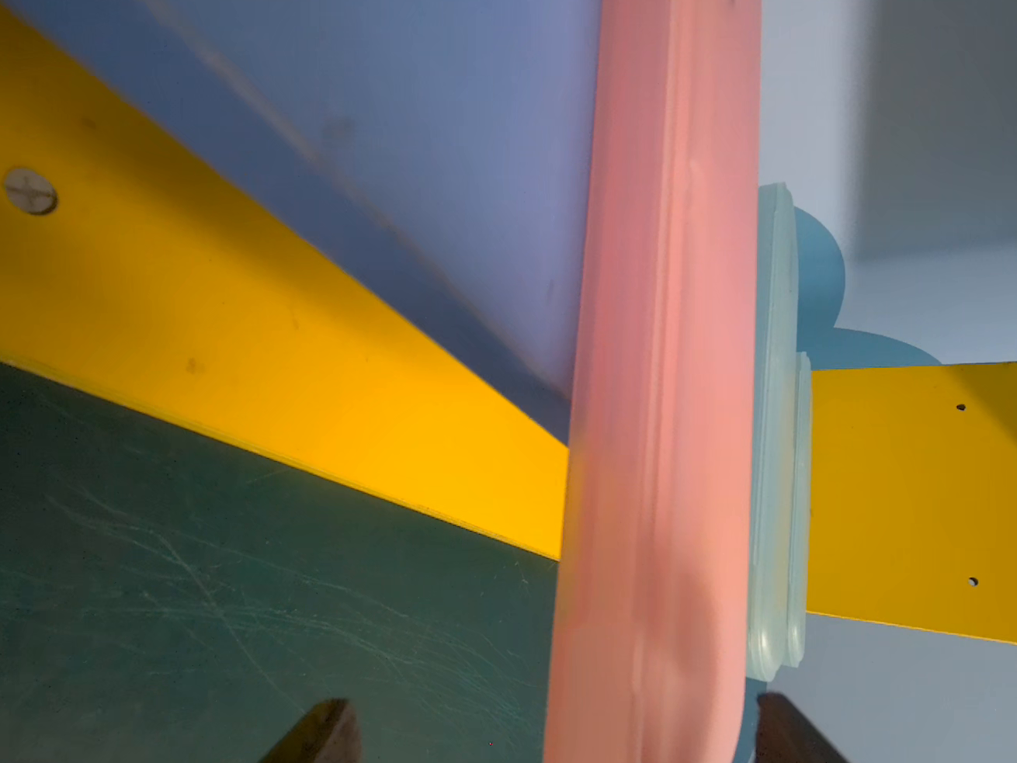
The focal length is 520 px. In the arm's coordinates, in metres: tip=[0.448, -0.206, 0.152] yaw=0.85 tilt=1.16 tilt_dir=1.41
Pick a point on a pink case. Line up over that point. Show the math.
Pink case: at (653, 576)
Where the gripper would land: (558, 705)
Gap right in the picture ≈ -0.011 m (measured parallel to the ground, though from here the point appears right of the landing spot)
Gap up in the picture ≈ 0.026 m
Picture right, in the arm's axes = (cos(yaw), sin(yaw)) = (cos(0.85), sin(0.85)) = (0.660, 0.751)
Picture up, in the arm's axes = (-sin(yaw), cos(yaw)) = (-0.751, 0.660)
Move = gap right × picture right + gap up × picture up = -0.011 × (0.660, 0.751) + 0.026 × (-0.751, 0.660) = (-0.027, 0.009) m
New position = tip + move = (0.448, -0.206) + (-0.027, 0.009) = (0.421, -0.197) m
Length of the move = √((-0.027)² + 0.009²) = 0.028 m
Lined up before the move (within 0.02 m)? 0.028 ≥ 0.02, so no
